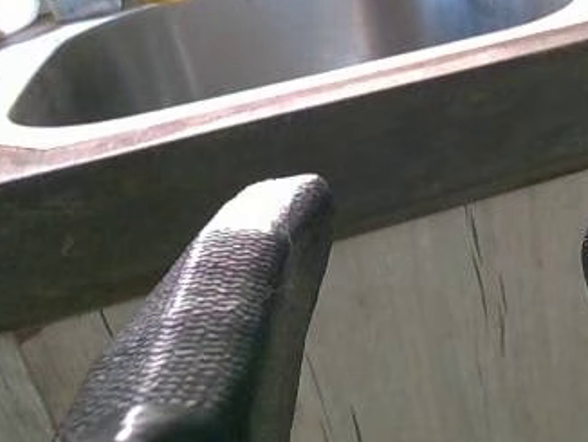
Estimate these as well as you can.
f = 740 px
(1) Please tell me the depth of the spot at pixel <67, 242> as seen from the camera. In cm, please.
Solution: Roughly 42.8 centimeters.
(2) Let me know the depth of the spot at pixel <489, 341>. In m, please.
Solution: Somewhere near 0.522 meters.
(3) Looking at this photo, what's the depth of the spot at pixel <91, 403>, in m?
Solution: Roughly 0.064 meters.
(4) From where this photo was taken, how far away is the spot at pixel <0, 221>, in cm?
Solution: Around 41.8 centimeters.
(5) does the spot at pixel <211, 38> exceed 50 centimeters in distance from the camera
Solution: yes
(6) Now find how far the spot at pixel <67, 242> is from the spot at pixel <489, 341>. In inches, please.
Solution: 11.3 inches
